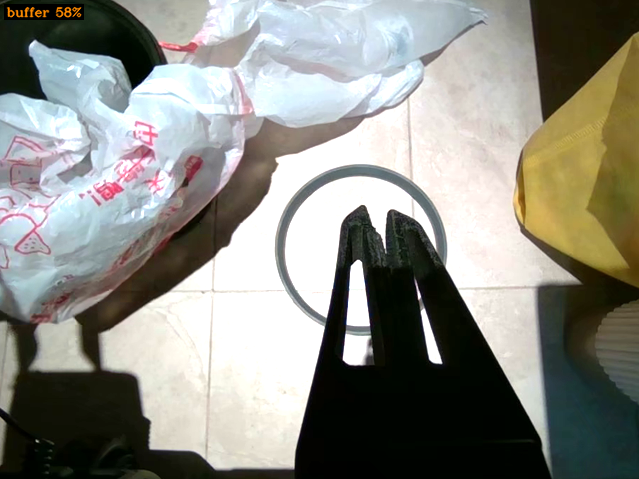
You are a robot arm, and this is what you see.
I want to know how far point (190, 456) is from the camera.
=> about 24.6 inches
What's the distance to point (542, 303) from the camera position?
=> about 23.8 inches
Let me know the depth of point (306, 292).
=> about 24.8 inches
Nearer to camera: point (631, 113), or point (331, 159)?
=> point (631, 113)
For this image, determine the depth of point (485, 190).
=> about 25.0 inches
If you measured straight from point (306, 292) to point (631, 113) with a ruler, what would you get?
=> about 16.8 inches
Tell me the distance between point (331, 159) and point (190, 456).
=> about 17.8 inches
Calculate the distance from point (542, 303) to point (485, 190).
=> about 6.9 inches
